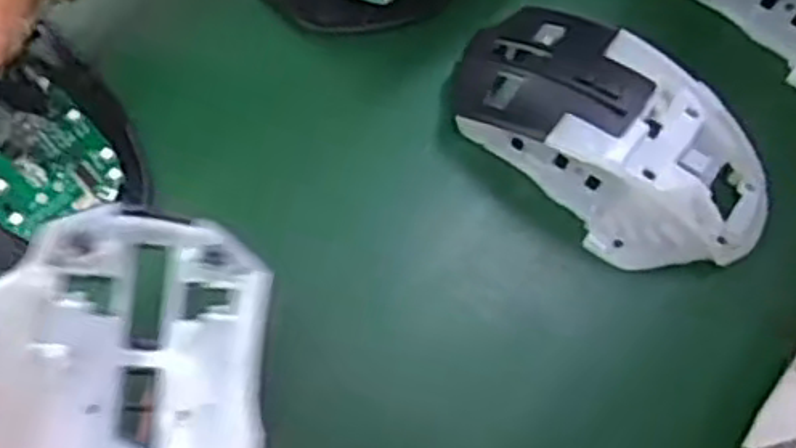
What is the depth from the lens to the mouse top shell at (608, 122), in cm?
30.6
